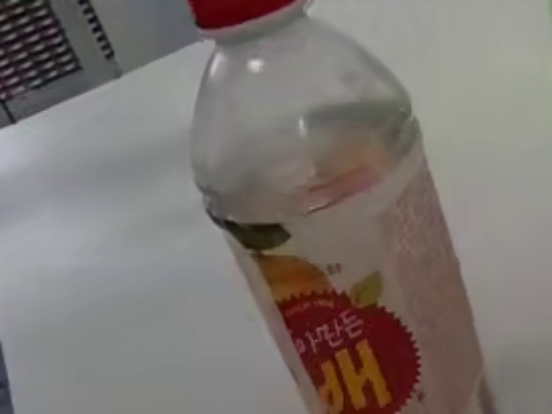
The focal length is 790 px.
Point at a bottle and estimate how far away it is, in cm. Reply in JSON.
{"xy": [348, 248], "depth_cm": 21.7}
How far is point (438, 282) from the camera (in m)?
0.242
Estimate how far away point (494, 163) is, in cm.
48.5
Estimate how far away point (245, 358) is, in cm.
39.4
